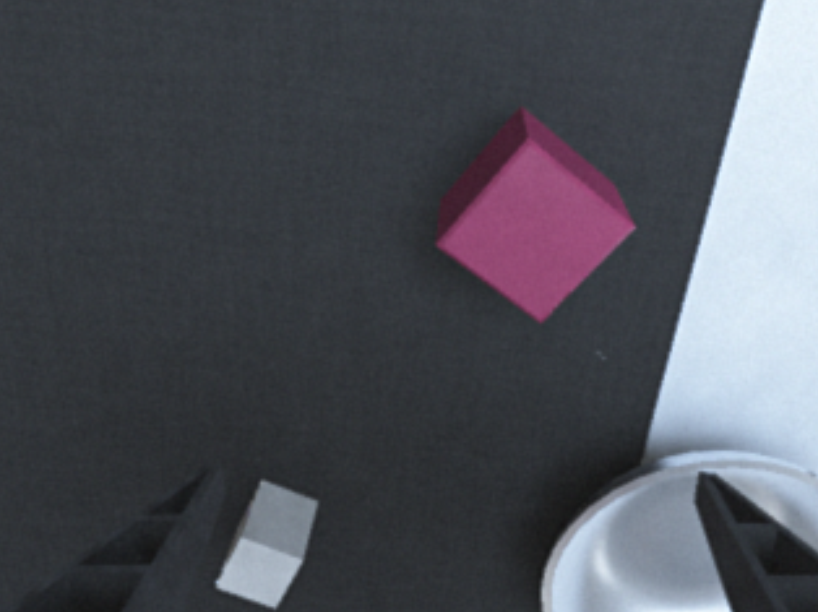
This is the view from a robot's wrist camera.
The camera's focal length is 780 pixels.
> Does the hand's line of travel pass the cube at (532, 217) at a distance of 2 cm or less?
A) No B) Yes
A
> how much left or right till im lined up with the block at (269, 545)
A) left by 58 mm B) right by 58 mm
A
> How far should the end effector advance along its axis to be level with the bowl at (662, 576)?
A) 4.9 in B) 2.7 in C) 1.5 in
B
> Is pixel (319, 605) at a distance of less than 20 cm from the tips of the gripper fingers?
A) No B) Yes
B
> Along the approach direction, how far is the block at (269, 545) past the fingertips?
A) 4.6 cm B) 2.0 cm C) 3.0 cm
A
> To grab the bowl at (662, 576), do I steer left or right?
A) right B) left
A
